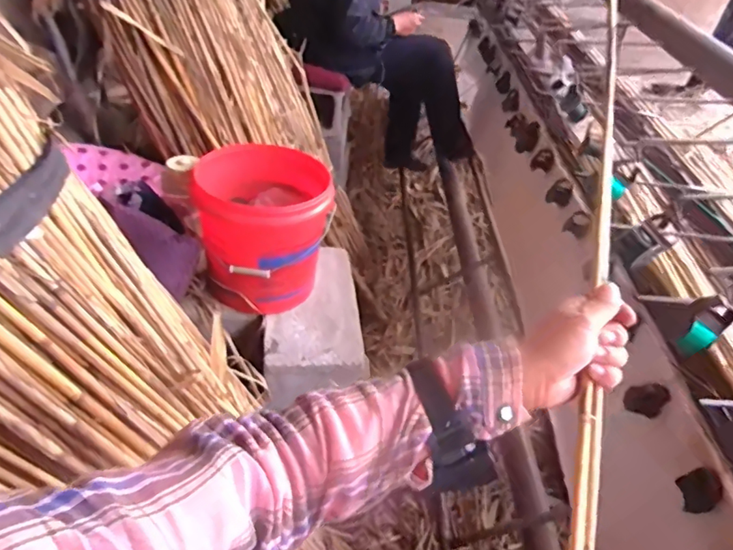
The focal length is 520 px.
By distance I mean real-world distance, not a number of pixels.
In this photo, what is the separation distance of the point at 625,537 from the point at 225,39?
1211 mm

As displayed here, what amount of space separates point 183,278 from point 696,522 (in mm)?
946

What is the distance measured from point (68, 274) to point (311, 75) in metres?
1.518

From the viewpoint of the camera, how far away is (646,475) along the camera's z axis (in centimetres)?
86.8

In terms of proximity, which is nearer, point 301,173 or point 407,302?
point 301,173

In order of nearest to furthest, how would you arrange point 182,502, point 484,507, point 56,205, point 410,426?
point 182,502
point 410,426
point 56,205
point 484,507

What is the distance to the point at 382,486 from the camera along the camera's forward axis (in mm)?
374

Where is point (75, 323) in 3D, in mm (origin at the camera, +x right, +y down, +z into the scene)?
(-287, 48, 519)

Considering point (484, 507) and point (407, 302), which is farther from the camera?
point (407, 302)

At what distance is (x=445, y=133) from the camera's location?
2271 millimetres

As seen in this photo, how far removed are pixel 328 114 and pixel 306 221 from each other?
3.830 feet

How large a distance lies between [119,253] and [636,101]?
119.6 centimetres

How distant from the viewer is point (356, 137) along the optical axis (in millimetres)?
2808

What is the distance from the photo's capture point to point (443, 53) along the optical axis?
2.077 meters

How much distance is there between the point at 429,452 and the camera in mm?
388

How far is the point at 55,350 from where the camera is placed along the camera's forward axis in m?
0.508

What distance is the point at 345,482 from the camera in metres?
0.357

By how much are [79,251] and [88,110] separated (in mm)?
864

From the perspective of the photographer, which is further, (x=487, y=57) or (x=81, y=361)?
(x=487, y=57)

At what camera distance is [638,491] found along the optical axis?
0.870 metres

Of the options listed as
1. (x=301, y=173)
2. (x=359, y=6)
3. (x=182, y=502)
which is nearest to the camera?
(x=182, y=502)

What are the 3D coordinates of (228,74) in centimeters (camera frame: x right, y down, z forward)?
(-29.1, -42.2, 110.2)

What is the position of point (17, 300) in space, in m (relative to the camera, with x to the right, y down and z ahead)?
(-0.314, 0.023, 0.475)
